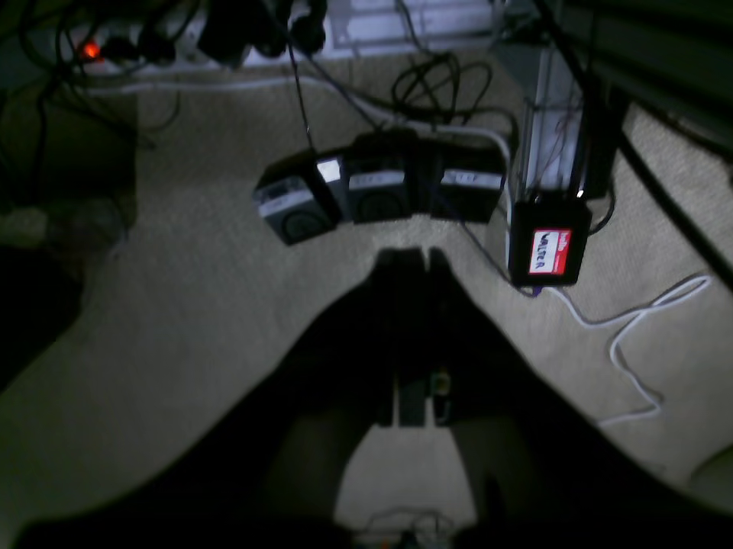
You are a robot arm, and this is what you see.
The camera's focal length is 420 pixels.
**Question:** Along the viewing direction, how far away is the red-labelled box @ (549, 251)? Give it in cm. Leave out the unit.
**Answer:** 56.8

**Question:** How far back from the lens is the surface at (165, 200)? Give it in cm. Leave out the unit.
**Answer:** 66.0

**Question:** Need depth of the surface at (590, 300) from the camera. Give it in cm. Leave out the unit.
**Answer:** 73.1

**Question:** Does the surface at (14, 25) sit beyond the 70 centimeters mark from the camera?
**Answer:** no

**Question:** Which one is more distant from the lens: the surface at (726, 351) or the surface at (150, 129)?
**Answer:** surface at (726, 351)

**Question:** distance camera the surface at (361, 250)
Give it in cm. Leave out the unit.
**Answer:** 68.9

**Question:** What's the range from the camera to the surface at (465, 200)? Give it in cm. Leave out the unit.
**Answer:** 59.5

